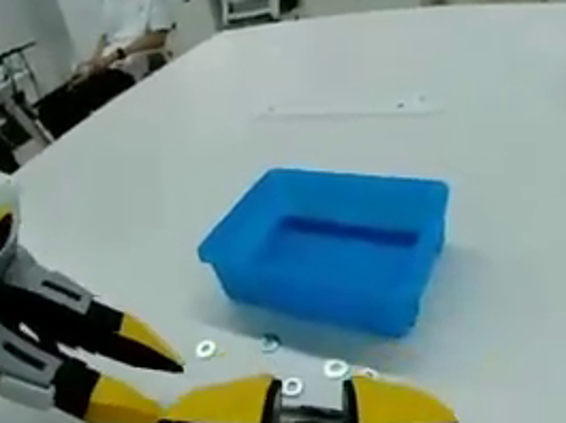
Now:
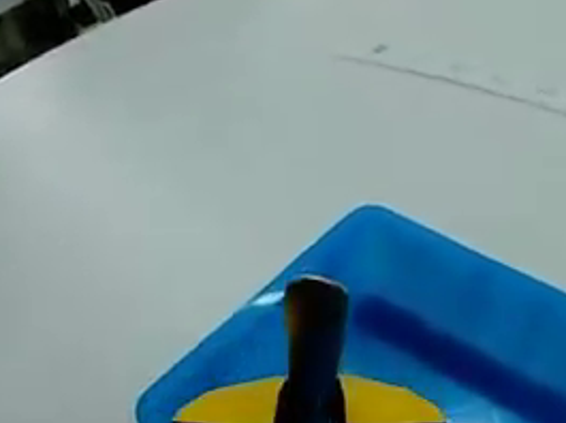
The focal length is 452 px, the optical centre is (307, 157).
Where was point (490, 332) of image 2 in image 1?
[340, 208]
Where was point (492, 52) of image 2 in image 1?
[345, 91]
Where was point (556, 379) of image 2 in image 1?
[377, 220]
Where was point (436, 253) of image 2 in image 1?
[305, 179]
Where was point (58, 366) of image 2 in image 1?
[140, 296]
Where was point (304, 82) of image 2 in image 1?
[231, 138]
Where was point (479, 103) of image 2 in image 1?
[336, 124]
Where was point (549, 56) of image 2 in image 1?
[384, 83]
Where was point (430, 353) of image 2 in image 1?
[320, 230]
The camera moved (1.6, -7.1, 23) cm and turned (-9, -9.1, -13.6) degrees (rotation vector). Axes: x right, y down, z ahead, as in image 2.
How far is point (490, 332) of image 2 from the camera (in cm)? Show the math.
In image 1: (340, 208)
Lens distortion: too large to triangulate
Depth ≈ 15.5 cm
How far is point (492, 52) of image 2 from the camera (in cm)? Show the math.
In image 1: (345, 91)
Lens distortion: too large to triangulate
Depth ≈ 40.6 cm
